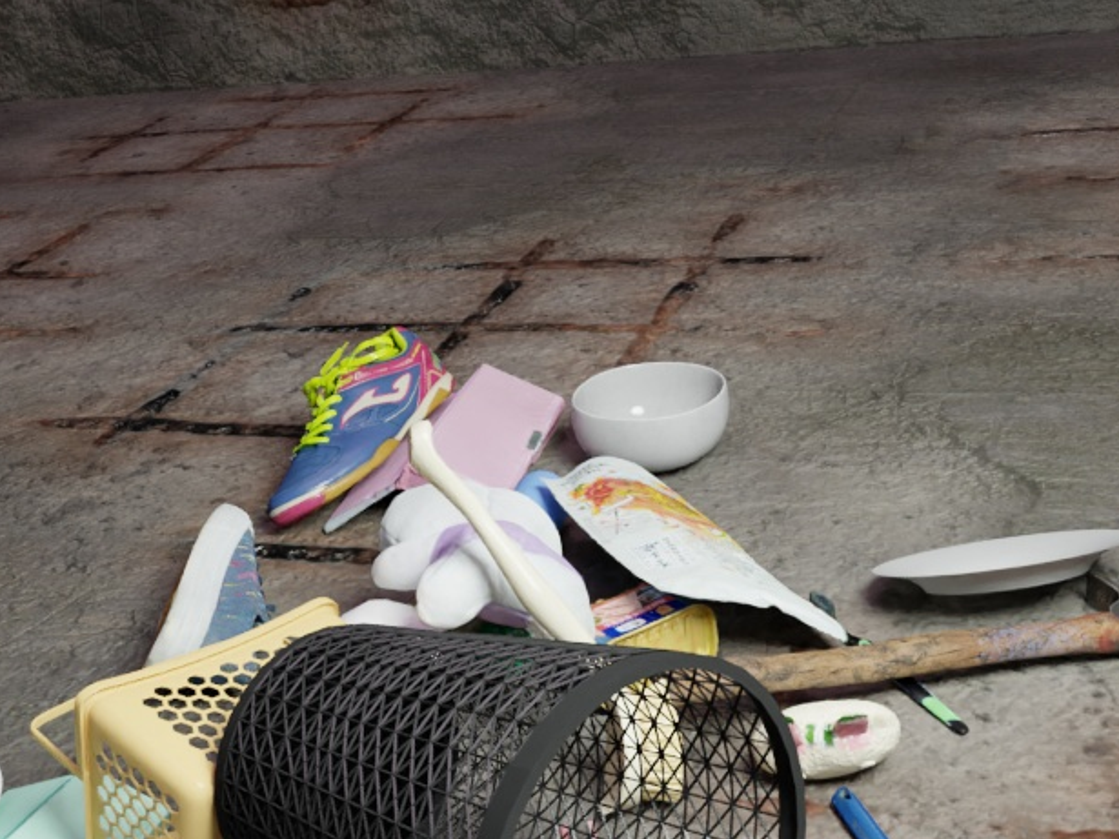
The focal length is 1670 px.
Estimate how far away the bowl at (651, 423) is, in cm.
142.3
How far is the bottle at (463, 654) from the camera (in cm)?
117.5
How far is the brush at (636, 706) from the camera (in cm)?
98.2
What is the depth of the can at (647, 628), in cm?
111.8
